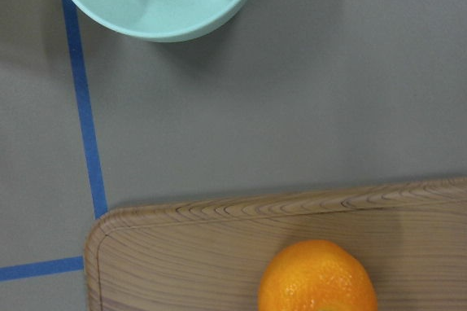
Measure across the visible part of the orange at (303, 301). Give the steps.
Real span ≈ 6.8 cm
Edges: (258, 301), (376, 301)
Apparent span = 376 - 258 = 118 px
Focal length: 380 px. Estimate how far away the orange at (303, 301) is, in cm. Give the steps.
Depth = focal length × real span / apparent span = 380 × 6.8 / 118 = 21.9 cm
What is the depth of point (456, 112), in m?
0.267
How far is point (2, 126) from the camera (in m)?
0.286
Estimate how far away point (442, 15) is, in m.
0.269
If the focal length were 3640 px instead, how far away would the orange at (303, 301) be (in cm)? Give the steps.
Depth = focal length × real span / apparent span = 3640 × 6.8 / 118 = 209.8 cm
